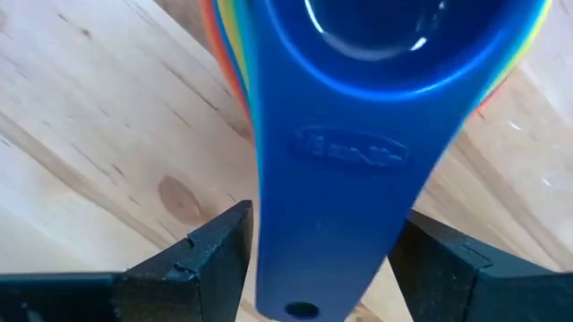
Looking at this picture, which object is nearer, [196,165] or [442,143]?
[442,143]

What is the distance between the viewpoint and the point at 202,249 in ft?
0.216

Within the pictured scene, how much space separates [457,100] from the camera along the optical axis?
0.061 m

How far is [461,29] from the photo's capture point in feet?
0.200

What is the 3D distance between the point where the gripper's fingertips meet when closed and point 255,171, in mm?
45

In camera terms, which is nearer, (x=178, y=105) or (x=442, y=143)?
(x=442, y=143)

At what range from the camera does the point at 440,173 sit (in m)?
0.139

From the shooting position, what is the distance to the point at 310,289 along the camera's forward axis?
99 mm

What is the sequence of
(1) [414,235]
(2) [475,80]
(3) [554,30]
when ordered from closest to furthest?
(2) [475,80] → (1) [414,235] → (3) [554,30]

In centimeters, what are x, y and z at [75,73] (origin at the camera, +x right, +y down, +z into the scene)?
(-9.8, -4.0, 13.0)

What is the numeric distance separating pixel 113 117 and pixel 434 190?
0.158 metres

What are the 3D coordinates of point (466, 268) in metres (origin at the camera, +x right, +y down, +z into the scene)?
(0.037, 0.023, 0.061)

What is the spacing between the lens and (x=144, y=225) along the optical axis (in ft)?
0.496

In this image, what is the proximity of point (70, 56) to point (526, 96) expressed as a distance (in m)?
0.205

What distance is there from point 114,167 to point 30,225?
61mm

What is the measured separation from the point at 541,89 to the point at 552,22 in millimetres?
27

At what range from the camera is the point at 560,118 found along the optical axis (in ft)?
0.428

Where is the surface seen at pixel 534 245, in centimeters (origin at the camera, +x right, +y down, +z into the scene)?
(12.6, 4.3, 14.9)

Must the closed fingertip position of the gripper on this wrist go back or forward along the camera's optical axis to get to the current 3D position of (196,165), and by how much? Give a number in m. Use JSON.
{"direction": "forward", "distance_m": 0.032}

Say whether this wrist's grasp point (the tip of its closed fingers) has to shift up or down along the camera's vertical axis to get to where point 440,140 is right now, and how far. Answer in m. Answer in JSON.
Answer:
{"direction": "up", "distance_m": 0.023}

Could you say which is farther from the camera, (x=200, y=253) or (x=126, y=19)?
(x=126, y=19)

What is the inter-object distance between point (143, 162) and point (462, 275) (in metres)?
0.137

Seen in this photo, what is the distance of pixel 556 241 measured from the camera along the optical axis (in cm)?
14.8

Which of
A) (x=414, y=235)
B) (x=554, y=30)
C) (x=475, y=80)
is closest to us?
(x=475, y=80)

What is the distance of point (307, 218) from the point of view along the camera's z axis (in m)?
0.080

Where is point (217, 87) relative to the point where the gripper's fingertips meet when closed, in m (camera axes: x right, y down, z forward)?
(-0.044, -0.052, 0.021)

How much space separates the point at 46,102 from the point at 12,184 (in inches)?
1.95
